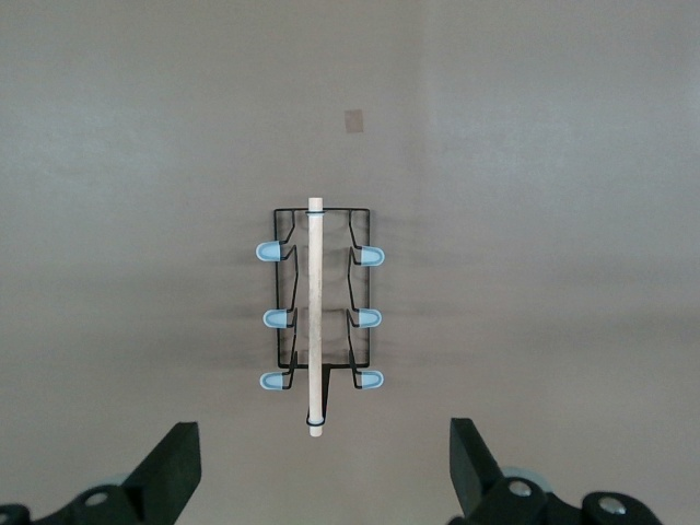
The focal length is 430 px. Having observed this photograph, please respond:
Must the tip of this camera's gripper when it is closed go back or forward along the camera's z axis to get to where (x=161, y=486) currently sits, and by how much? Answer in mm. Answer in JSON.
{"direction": "back", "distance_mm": 43}

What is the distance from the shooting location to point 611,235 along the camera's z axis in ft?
1.954

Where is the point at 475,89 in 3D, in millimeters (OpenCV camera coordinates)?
(162, -238, 562)

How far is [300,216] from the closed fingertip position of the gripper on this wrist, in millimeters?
442

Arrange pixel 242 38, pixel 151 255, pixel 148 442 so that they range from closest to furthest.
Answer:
1. pixel 242 38
2. pixel 151 255
3. pixel 148 442

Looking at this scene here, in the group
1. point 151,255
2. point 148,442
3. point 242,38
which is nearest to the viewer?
point 242,38

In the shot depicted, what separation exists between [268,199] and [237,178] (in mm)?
49

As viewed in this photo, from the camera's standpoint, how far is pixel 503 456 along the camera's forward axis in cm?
64.1

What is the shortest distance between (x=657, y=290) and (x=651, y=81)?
0.951 feet

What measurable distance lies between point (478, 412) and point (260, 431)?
1.066 ft

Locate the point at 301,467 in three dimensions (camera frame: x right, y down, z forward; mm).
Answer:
(-79, 302, 636)

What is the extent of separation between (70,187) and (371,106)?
42.0cm

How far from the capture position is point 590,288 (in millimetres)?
606

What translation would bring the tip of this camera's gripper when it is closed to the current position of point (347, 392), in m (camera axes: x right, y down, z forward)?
(0.001, 0.121, 0.456)

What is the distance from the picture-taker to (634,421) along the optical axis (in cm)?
63.8

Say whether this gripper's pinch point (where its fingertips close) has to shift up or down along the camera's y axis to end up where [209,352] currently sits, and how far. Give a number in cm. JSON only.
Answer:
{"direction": "down", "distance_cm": 6.1}

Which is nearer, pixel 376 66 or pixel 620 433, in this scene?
pixel 376 66

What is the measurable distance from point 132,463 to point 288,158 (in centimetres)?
50.6

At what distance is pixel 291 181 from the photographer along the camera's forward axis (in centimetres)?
57.5

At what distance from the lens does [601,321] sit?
2.014 feet

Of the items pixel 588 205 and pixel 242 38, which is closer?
pixel 242 38

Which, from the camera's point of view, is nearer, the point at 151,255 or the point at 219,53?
the point at 219,53

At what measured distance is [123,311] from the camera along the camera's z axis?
596 mm

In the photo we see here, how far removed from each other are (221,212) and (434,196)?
0.961 feet

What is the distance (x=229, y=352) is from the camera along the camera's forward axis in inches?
23.94

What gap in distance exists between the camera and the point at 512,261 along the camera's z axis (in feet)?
1.962

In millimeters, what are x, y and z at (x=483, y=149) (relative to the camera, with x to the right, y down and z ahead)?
(177, -160, 574)
